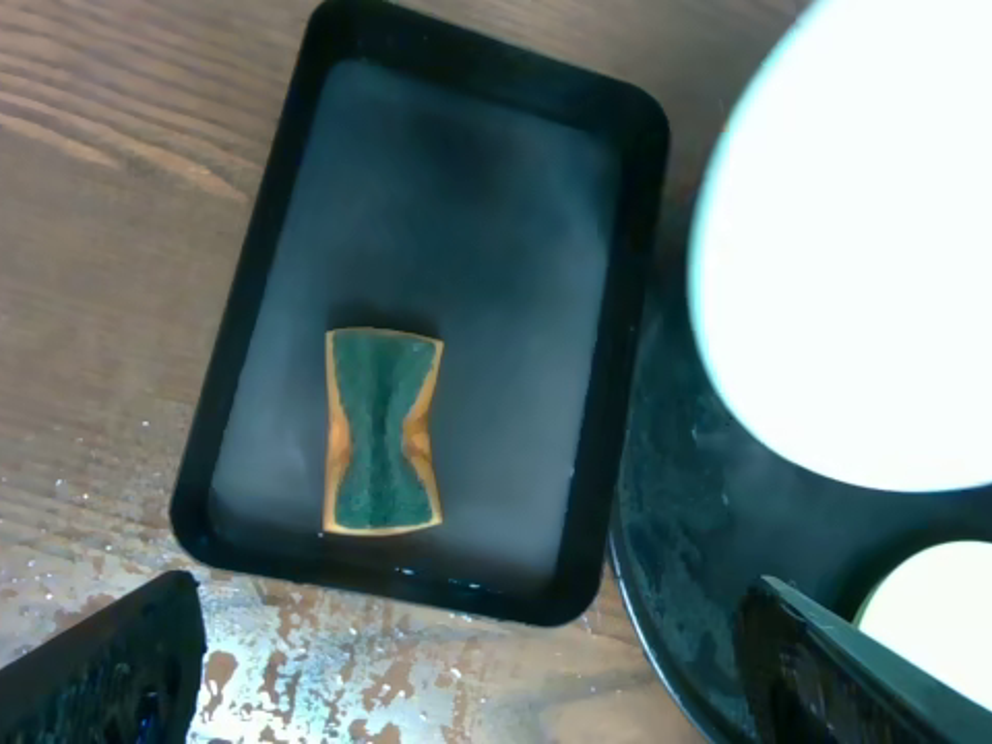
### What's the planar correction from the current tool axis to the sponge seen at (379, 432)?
left by 4.0 cm, down by 8.5 cm

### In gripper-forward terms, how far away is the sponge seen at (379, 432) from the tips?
18.8 cm

